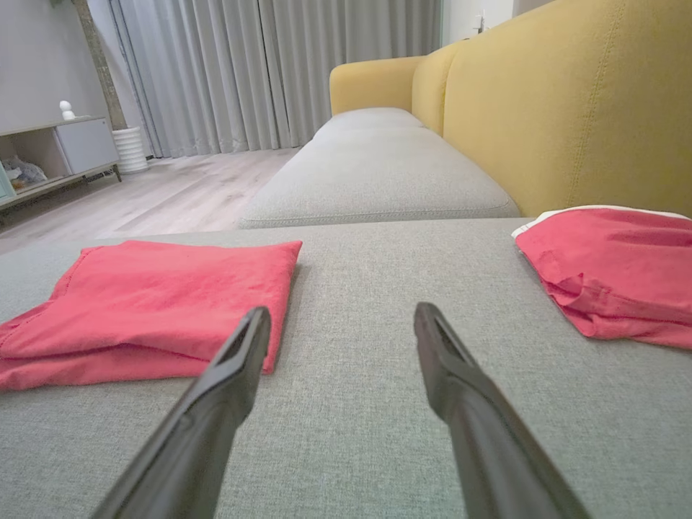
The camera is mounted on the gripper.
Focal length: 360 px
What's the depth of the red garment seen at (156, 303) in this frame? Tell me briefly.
The red garment seen at (156, 303) sits about 0.263 m away.
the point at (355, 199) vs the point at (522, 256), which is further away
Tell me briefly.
I'd go with the point at (355, 199).
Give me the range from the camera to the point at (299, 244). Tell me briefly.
Roughly 0.354 m.
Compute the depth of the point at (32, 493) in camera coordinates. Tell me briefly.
Looks like 0.173 m.
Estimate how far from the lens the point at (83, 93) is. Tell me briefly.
I'd estimate 2.956 m.
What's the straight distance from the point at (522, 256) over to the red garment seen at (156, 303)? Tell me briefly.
Around 0.329 m.
